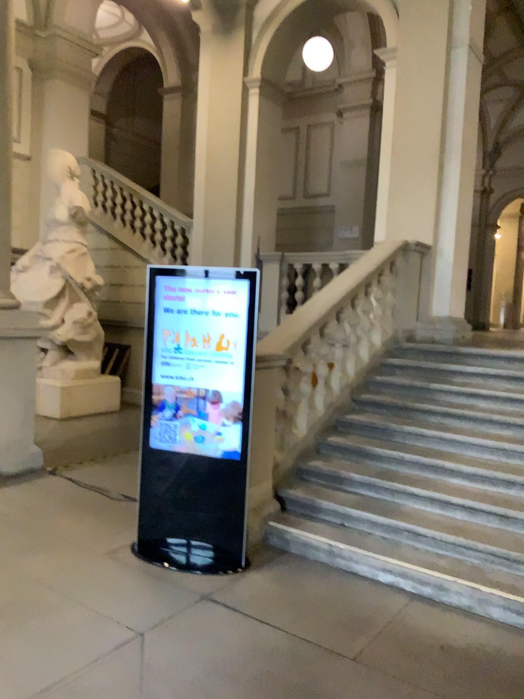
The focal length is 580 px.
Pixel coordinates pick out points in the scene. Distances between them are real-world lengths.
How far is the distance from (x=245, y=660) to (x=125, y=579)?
1002 millimetres

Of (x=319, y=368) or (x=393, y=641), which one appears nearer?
(x=393, y=641)

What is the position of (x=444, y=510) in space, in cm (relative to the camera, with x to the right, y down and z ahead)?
(117, 105, 376)

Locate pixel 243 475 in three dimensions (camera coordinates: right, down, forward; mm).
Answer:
(-126, 796, 3648)

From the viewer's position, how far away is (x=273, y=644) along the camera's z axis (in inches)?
109

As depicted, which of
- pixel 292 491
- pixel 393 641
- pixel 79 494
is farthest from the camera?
pixel 79 494

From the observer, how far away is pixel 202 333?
361cm

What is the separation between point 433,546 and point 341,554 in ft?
1.85

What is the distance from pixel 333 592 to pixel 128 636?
116 cm

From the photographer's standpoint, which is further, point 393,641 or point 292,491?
point 292,491

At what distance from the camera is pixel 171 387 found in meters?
3.69

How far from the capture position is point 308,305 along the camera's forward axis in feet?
15.4

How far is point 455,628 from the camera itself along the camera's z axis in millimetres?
3000

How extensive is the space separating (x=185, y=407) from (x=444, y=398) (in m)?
2.35

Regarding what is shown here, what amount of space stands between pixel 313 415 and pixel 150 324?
1.68m

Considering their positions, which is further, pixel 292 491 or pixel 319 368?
pixel 319 368

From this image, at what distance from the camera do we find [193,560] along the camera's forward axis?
3537mm

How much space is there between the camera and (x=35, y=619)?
2855 mm

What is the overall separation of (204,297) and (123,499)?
1.94 metres

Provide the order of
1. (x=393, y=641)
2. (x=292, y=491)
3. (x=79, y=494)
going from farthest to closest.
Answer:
1. (x=79, y=494)
2. (x=292, y=491)
3. (x=393, y=641)

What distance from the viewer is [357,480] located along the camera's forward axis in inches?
168

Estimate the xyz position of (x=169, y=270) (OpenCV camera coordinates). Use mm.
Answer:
(-592, -486, 3688)

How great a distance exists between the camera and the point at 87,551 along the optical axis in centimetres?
366
